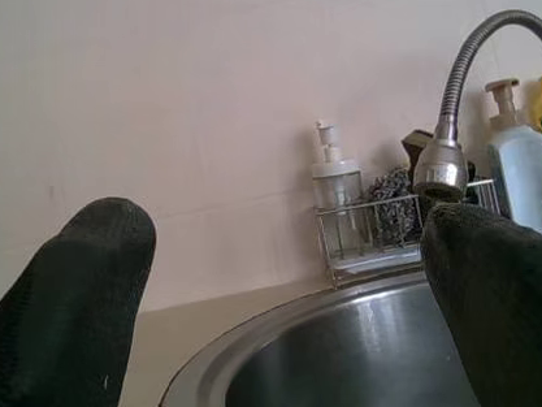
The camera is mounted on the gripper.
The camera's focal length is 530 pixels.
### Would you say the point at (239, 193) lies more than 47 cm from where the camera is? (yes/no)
Yes

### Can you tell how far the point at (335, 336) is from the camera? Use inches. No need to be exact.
It's 21 in away.

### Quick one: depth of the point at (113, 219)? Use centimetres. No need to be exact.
9 cm.

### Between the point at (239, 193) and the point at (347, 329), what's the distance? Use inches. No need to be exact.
8 in

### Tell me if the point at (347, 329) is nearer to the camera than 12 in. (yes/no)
No

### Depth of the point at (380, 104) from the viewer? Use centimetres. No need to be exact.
Approximately 65 cm.

